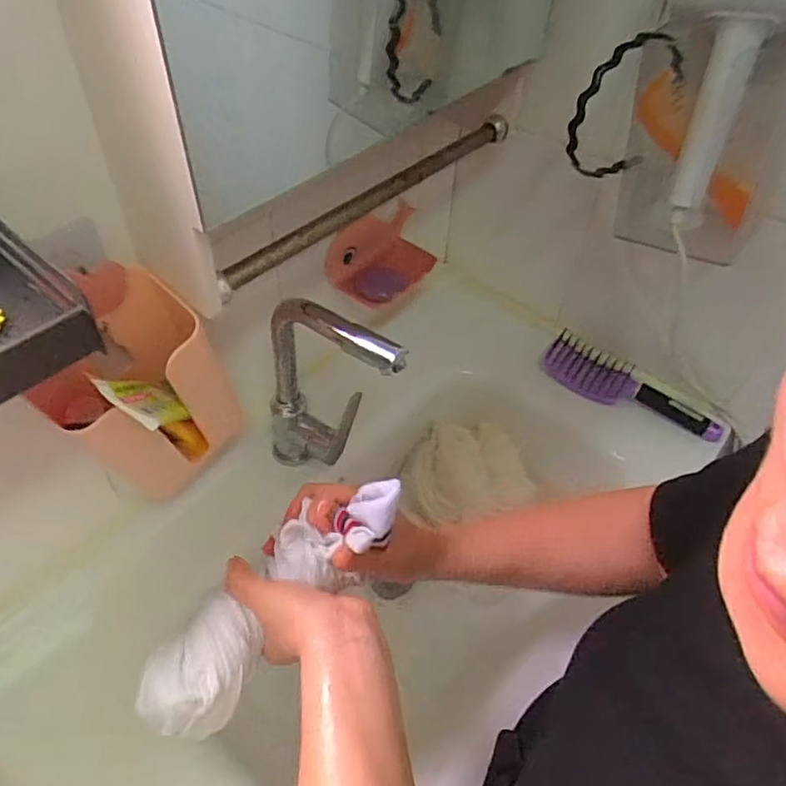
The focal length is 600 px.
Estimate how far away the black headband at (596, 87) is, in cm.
56.1
